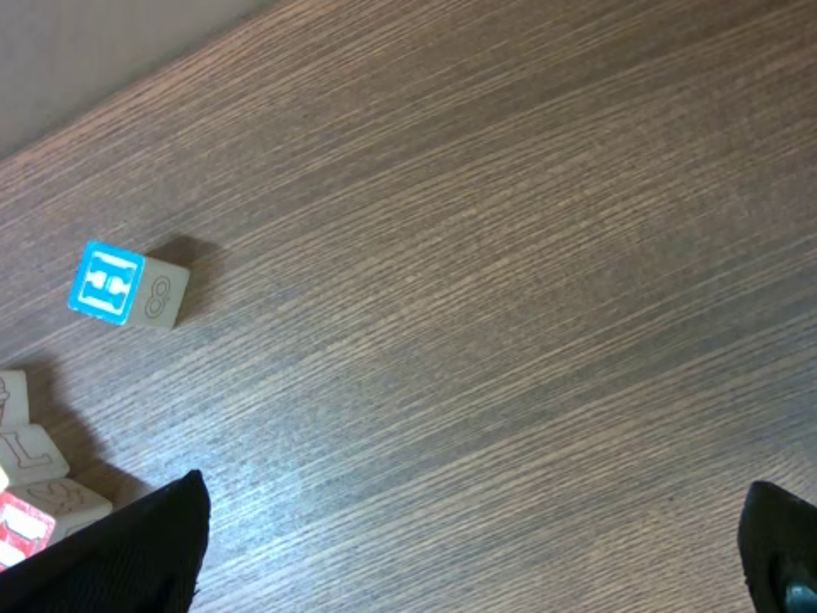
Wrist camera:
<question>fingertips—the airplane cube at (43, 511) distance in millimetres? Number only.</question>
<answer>224</answer>
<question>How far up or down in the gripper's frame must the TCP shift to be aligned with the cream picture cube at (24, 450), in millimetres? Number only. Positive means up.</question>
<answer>-88</answer>
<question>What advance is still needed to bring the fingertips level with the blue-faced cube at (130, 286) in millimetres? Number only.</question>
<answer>138</answer>
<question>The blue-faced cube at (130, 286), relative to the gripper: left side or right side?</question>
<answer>left</answer>
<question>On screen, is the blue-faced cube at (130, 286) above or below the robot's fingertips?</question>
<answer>above</answer>
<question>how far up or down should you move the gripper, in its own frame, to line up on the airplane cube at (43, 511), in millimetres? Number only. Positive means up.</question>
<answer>-99</answer>
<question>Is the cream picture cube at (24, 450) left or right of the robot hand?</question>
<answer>left</answer>
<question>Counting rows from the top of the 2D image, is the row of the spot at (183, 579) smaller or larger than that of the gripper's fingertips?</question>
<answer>larger</answer>
